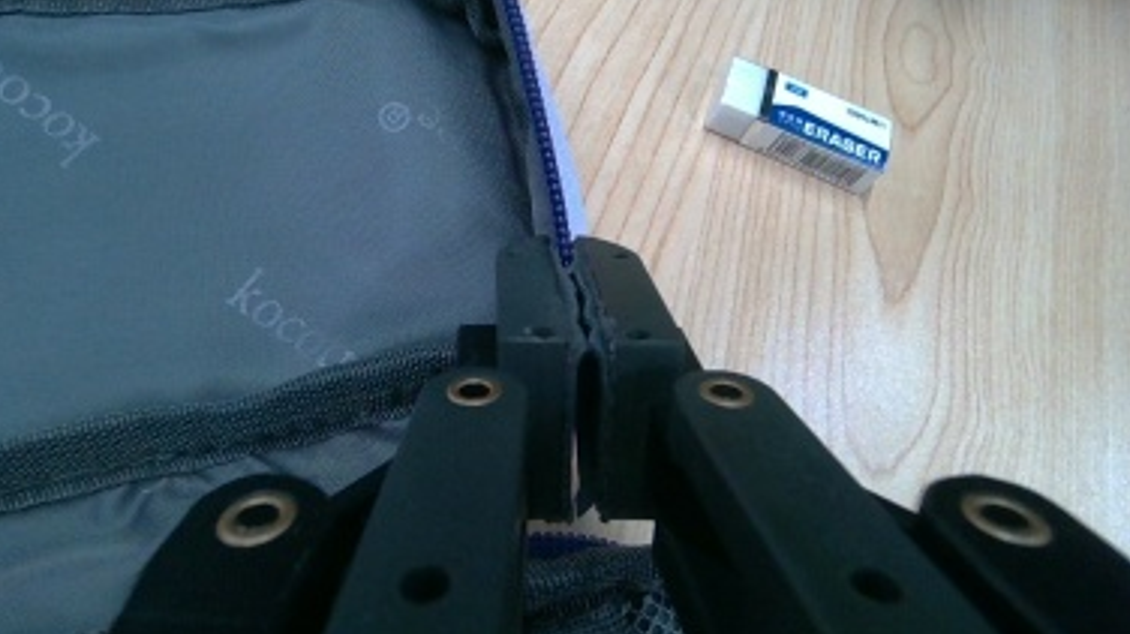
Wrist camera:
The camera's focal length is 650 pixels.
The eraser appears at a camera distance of 155mm.
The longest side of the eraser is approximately 43mm.
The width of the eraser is 19mm.
